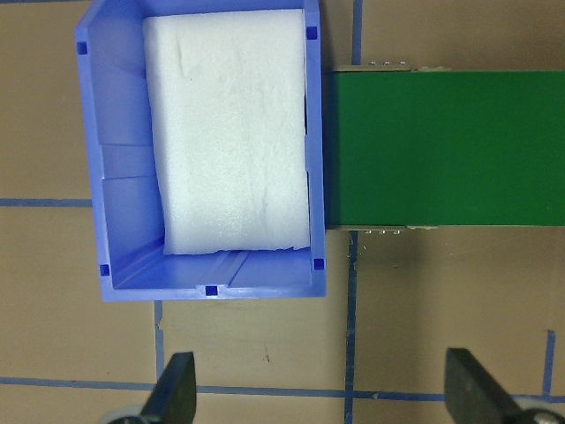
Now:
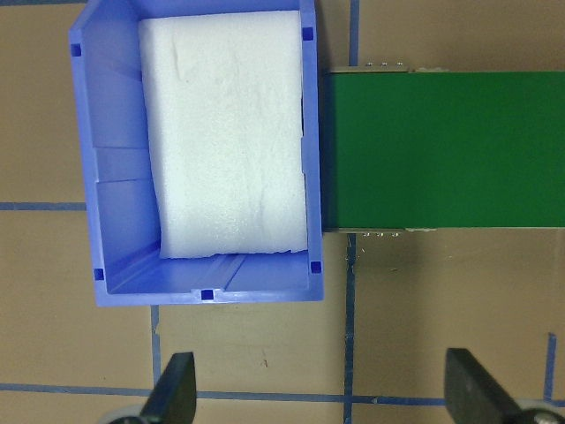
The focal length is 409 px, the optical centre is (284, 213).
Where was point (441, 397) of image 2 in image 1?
[442, 393]
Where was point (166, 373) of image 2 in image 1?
on the gripper
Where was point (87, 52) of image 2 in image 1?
[93, 50]
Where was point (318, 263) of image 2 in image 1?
[321, 260]
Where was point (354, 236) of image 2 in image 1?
[356, 233]
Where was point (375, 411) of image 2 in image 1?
[376, 406]
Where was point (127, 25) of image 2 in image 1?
[132, 23]
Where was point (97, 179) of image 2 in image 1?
[103, 176]
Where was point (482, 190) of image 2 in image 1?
[483, 188]
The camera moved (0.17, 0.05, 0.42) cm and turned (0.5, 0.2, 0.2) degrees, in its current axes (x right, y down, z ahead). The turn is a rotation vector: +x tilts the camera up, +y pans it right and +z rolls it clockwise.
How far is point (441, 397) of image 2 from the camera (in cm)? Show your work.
Same point in image 1: (442, 393)
Lens distortion: small
Without the rotation = (442, 393) rotated by (-0.5, -0.2, -0.2) degrees = (442, 396)
Parallax in x = 442 - 441 = 1 px, too small to triangulate
Estimated depth ~ 49.9 cm
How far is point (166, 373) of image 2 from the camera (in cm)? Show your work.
Same point in image 1: it moves with the camera, so can't triangulate
Estimated depth ~ 12.9 cm
